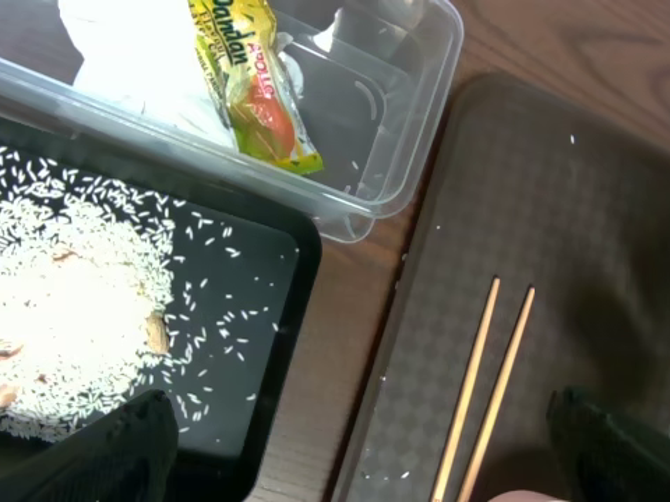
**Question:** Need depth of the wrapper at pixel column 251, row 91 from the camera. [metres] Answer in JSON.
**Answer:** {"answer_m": 0.288}

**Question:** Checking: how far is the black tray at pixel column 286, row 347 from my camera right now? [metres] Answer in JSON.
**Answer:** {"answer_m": 0.310}

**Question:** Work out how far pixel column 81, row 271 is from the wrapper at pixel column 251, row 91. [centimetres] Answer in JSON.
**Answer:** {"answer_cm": 15.7}

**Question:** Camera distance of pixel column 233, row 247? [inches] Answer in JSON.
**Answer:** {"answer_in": 12.3}

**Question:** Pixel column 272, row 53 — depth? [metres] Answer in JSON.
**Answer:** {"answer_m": 0.280}

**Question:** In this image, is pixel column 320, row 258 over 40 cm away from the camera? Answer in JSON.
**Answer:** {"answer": false}

